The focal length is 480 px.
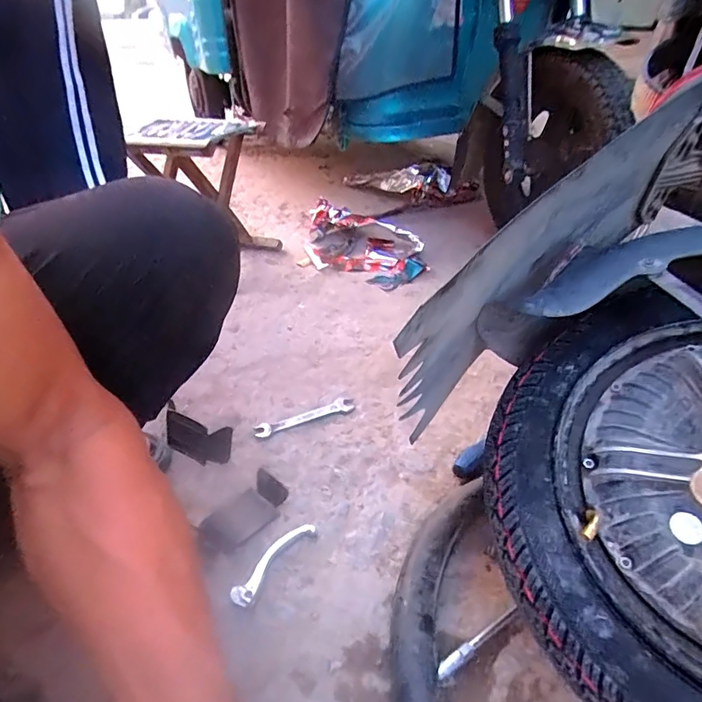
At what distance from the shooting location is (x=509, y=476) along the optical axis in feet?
1.176

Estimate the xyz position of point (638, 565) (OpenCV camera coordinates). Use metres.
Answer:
(0.187, 0.139, 0.313)

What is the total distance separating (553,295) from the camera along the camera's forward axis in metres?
0.394

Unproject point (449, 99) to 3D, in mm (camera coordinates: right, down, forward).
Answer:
(239, -610, 1172)

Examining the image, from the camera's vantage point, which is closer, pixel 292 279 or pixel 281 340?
pixel 281 340

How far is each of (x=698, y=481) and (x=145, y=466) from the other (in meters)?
0.326

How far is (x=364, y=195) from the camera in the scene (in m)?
1.670

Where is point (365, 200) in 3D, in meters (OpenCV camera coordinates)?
(0.049, -0.511, 1.641)

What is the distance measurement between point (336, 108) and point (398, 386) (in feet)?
2.588

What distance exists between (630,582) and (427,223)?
3.757ft

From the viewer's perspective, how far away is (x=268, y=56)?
49.52 inches

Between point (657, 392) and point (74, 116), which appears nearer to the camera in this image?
point (657, 392)

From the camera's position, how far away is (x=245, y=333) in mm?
948

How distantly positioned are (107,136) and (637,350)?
0.879 meters

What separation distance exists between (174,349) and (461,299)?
0.802 feet

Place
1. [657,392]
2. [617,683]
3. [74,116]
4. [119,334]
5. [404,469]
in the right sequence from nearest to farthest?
[617,683] < [657,392] < [119,334] < [404,469] < [74,116]

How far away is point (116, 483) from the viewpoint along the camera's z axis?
0.956 feet

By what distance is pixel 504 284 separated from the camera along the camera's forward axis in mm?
420

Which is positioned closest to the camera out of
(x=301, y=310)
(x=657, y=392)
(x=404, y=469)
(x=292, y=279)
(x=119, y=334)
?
(x=657, y=392)

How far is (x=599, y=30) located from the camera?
0.788 meters

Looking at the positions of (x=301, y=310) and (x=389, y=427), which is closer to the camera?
(x=389, y=427)

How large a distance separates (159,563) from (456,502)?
0.365 m

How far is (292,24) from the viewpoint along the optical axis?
3.664ft
